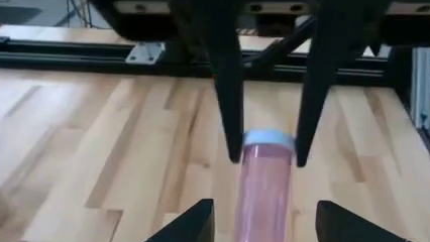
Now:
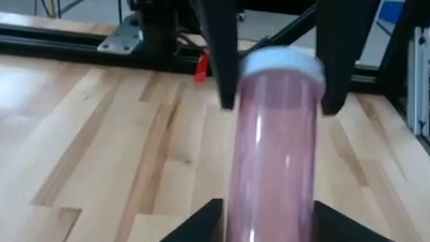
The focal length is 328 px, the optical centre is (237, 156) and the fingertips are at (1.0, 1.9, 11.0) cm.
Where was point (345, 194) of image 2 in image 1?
[344, 190]
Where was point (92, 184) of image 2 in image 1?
[130, 188]
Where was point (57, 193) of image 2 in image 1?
[103, 197]
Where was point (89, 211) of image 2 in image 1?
[129, 212]
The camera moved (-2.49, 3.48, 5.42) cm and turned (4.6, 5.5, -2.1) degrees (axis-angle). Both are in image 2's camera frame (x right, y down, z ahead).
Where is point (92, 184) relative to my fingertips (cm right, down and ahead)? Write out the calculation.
Match in image 1: (130, 188)
Lens distortion: small
With the camera's turn undone = (130, 188) rotated by (-4.6, -5.5, 2.1) degrees = (91, 212)
Parallax in y = 212 - 184 = 28 px
Pixels from centre = 212 - 156 = 56 px
Depth = (focal length × move down - pixels from centre × move ahead) / parallax = (328 × 3.48 - 56 × 5.42) / 28 = (1141.44 - 303.52) / 28 = 837.92 / 28 = 29.9 cm
Right of the camera = (x - centre x) × depth / focal length = (92 - 237) × 29.9 / 328 = -13.2 cm
Down from the camera = (y - centre y) × depth / focal length = (184 - 156) × 29.9 / 328 = 2.6 cm
From the fingertips = (right, down, depth) - fingertips = (-13.2, 2.6, 29.9) - (1.0, 1.9, 11.0) = (-14.2, 0.7, 18.9) cm
Is that point where the fingertips would close? no
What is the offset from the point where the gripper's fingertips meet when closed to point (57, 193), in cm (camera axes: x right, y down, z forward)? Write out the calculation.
Match in image 1: (103, 197)
Lens distortion: small
With the camera's turn undone = (103, 197) rotated by (-4.6, -5.5, 2.1) degrees = (61, 221)
Parallax in y = 221 - 193 = 28 px
Pixels from centre = 221 - 156 = 65 px
Depth = (focal length × move down - pixels from centre × move ahead) / parallax = (328 × 3.48 - 65 × 5.42) / 28 = (1141.44 - 352.3) / 28 = 789.14 / 28 = 28.2 cm
Right of the camera ≈ -15.7 cm
Down from the camera ≈ 3.2 cm
From the fingertips = (right, down, depth) - fingertips = (-15.7, 3.2, 28.2) - (1.0, 1.9, 11.0) = (-16.7, 1.3, 17.2) cm
Is that point where the fingertips would close? no
